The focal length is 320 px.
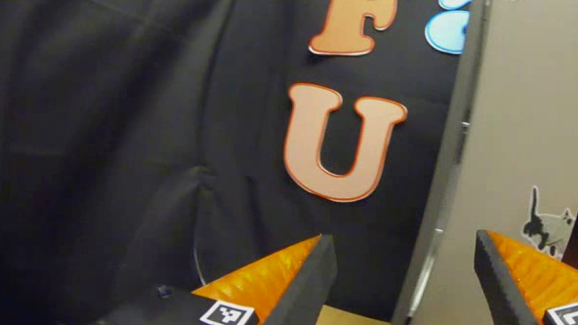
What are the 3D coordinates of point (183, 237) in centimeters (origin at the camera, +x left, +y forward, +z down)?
(35.2, 93.9, 27.7)

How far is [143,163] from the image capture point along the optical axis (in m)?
0.791

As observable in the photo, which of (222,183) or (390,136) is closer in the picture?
(390,136)

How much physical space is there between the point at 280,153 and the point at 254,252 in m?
0.410

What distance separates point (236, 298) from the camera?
106 millimetres

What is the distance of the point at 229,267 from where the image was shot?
103.4 centimetres

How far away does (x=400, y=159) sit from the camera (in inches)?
29.94

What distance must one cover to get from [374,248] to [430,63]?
0.595 meters

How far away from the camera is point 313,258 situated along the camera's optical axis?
139 millimetres

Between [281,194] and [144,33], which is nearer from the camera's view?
[144,33]

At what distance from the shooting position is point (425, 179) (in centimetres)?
73.9

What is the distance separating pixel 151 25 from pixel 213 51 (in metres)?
0.245

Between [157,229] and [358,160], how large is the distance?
0.628m

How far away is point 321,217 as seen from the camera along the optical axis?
0.900 metres

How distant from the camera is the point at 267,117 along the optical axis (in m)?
0.959

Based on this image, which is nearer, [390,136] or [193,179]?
[390,136]

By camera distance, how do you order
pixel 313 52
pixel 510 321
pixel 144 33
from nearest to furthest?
1. pixel 510 321
2. pixel 144 33
3. pixel 313 52

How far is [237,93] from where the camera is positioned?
3.092 feet

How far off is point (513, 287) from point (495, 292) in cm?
1.1

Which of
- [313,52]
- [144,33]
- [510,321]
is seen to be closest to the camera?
[510,321]

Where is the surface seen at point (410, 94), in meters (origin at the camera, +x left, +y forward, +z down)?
(-0.305, 0.729, -0.195)

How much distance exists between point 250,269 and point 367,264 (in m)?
0.806

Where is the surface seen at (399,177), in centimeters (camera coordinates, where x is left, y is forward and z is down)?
(-27.9, 76.7, 4.8)
